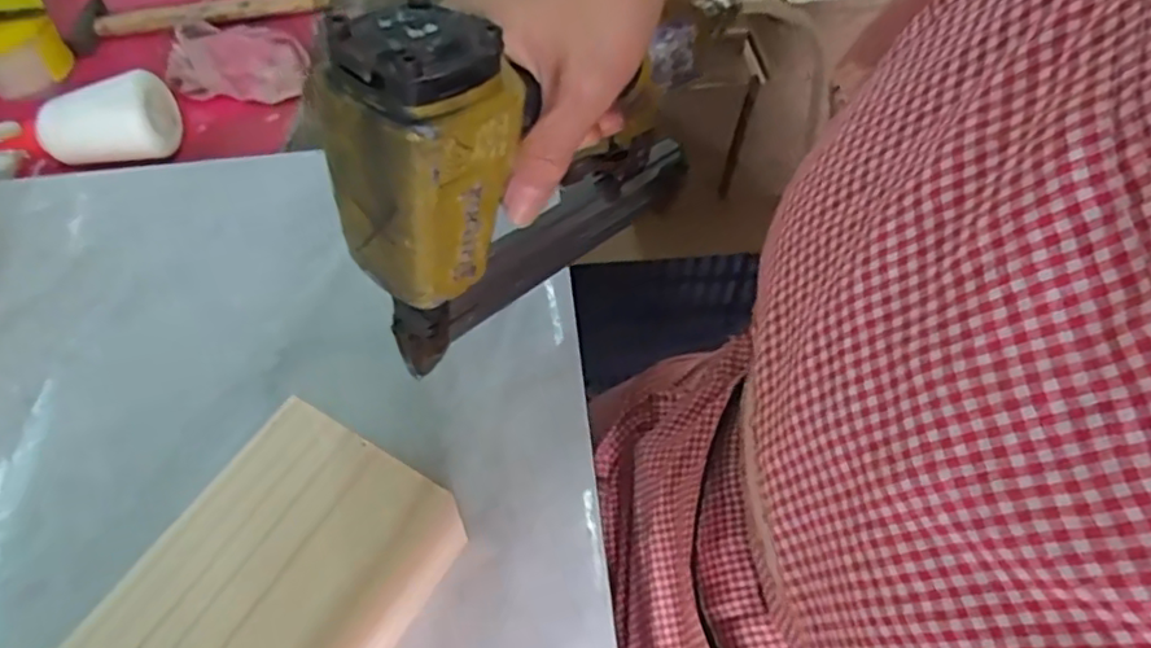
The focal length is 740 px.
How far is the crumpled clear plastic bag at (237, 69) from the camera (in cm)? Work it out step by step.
Endpoints: (168, 57), (309, 66)
Real span ≈ 12.0 cm
Span in the image = √((309 - 168)² + (66 - 57)²) = 141 px
Distance = focal length · real span / span in the image = 740 · 12.0 / 141 = 63.0 cm
